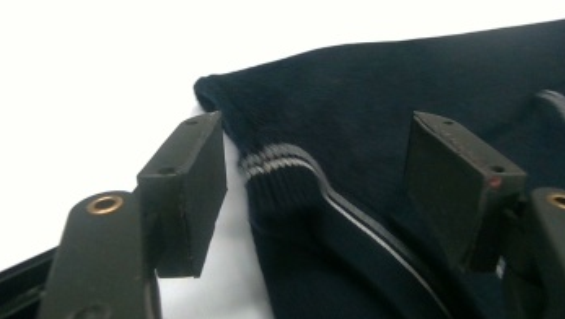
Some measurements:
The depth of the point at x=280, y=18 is 9 inches.
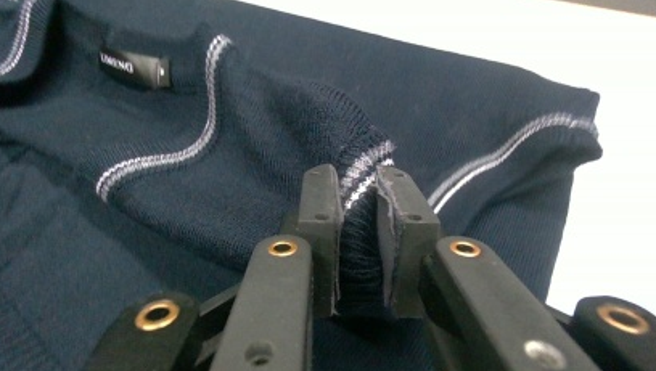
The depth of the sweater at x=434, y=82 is 9 inches.
